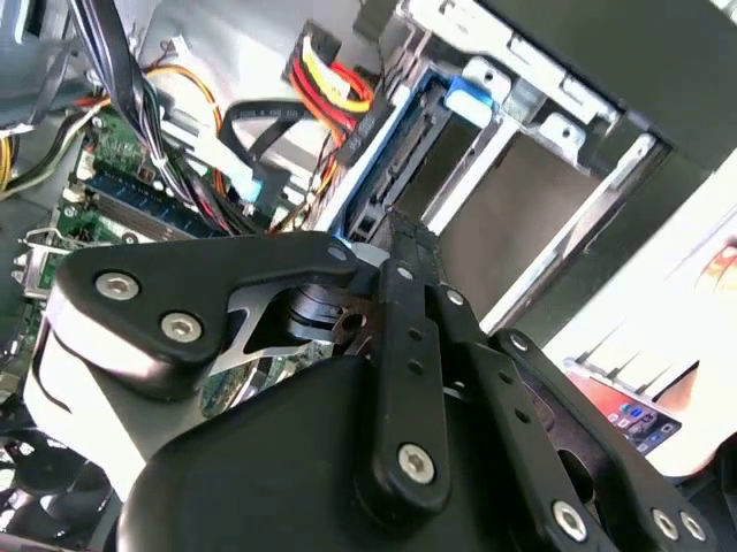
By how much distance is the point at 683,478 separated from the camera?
1.710 ft

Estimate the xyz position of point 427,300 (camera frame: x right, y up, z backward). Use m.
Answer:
(0.017, -0.007, -0.124)

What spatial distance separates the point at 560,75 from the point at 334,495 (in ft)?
0.465

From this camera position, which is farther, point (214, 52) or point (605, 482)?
point (214, 52)

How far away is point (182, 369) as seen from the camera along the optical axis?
0.068 metres

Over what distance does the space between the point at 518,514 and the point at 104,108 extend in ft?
1.075

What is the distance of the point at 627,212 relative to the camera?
16.2 centimetres

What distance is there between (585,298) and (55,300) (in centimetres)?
17.3

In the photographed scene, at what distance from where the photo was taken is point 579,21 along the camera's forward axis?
133 mm

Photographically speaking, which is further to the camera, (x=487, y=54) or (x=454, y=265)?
(x=454, y=265)

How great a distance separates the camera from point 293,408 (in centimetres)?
7.1

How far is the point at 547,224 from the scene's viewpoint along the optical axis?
218 millimetres

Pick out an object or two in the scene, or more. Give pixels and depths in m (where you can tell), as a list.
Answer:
- cage (541,171): 0.245 m
- light-blue plug (251,190): 0.143 m
- blue carrier (385,128)

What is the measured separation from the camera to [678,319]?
15.73 inches

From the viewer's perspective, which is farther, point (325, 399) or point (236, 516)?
point (325, 399)

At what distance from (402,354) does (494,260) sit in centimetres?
18.4

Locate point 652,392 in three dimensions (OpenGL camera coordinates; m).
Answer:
(0.279, -0.116, -0.442)

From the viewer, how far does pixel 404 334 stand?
9.1 cm
